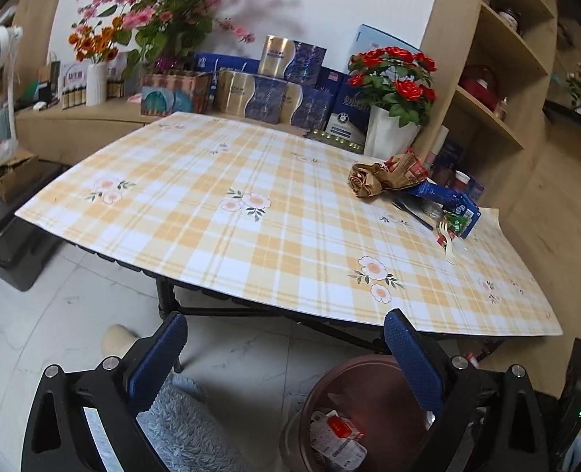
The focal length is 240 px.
Prompt: Is the rose pot at <391, 108> further away from the camera than the plastic fork at <449, 246>?
Response: yes

Prompt: Is the spot at pixel <399, 230> further away from the camera than the folding table at <213, 216>?
Response: yes

Prompt: Is the bin at <305, 410> further away from the camera than the spot at pixel <196, 341>?
Response: no

